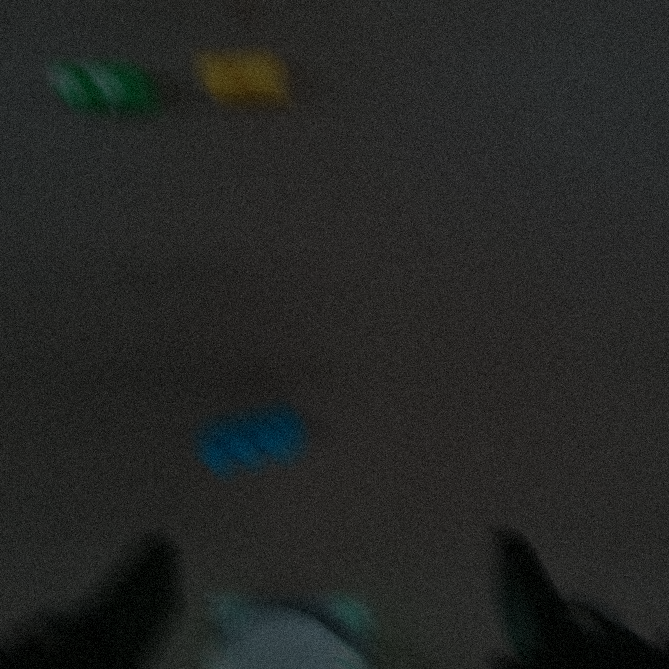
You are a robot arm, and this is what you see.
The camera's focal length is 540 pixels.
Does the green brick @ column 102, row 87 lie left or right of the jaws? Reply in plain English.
To line up with the green brick @ column 102, row 87, the gripper must shift left.
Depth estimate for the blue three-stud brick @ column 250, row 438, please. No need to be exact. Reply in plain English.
The camera is separated from the blue three-stud brick @ column 250, row 438 by 54 cm.
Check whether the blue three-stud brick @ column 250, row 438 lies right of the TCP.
No.
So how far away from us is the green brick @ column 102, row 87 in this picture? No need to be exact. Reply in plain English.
The camera sees the green brick @ column 102, row 87 at a depth of 43 cm.
